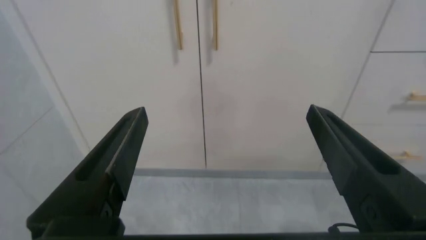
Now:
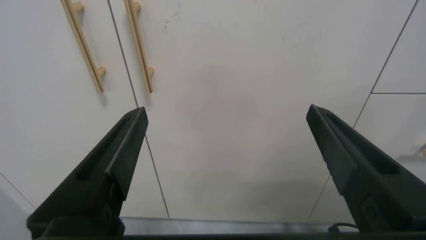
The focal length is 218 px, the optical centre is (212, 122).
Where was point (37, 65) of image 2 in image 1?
[137, 32]
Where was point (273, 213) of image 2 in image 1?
[291, 162]
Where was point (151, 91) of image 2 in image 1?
[216, 50]
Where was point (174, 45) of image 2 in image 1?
[235, 16]
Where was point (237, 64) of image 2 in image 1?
[277, 30]
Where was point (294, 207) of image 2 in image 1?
[309, 154]
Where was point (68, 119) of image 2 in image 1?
[147, 75]
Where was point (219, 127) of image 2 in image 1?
[258, 80]
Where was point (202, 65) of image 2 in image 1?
[252, 31]
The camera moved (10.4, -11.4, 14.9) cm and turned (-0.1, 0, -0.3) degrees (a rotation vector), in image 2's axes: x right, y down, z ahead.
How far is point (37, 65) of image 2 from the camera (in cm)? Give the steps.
Match in image 1: (137, 32)
Lens distortion: small
With the camera's turn undone = (137, 32) rotated by (0.1, 0, 0.3) degrees = (137, 31)
Shift in x = 137 - 37 = 100 px
Pixels from centre = 137 - 212 = -75 px
Depth = (focal length · move right - pixels from centre · move ahead) / shift = (218 · 10.4 - (-75) · 14.9) / 100 = (2267.2 - (-1117.5)) / 100 = 3384.7 / 100 = 33.8 cm
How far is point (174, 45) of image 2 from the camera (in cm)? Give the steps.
Match in image 1: (235, 16)
Lens distortion: small
With the camera's turn undone = (235, 16) rotated by (0.1, 0, 0.3) degrees = (236, 16)
Shift in x = 236 - 174 = 62 px
Pixels from centre = 236 - 212 = 24 px
Depth = (focal length · move right - pixels from centre · move ahead) / shift = (218 · 10.4 - 24 · 14.9) / 62 = (2267.2 - 357.6) / 62 = 1909.6 / 62 = 30.8 cm
